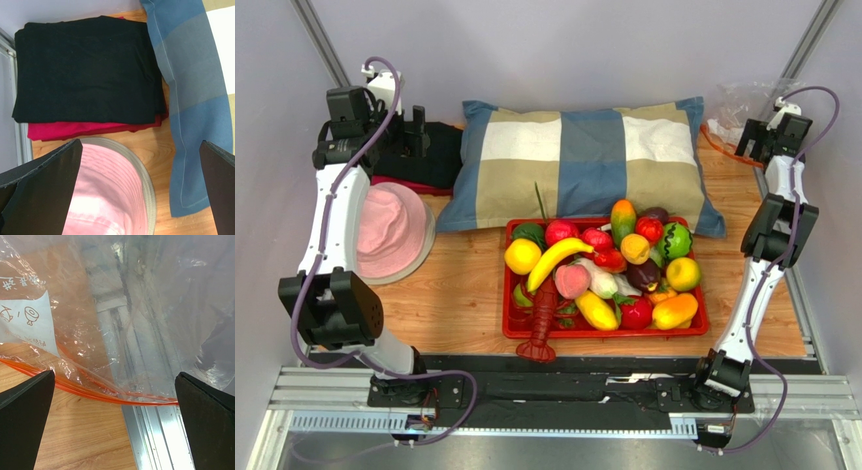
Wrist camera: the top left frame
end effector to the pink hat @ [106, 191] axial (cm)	3.1
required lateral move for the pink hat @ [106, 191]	left
